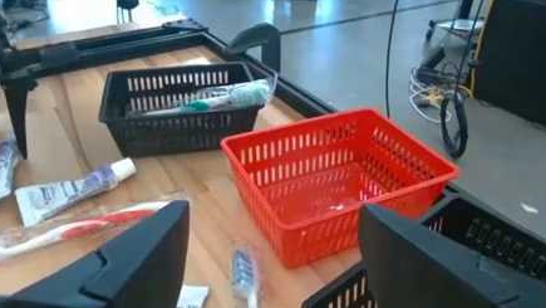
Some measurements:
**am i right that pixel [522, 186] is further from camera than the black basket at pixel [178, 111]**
yes

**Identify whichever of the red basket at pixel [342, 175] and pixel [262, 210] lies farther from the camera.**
the red basket at pixel [342, 175]

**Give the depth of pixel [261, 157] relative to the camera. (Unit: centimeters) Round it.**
36 centimeters

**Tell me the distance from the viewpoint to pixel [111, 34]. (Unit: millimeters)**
639 millimeters

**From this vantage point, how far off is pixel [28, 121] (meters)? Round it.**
0.45 meters

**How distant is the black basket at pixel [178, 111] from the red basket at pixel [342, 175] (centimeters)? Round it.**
17 centimeters

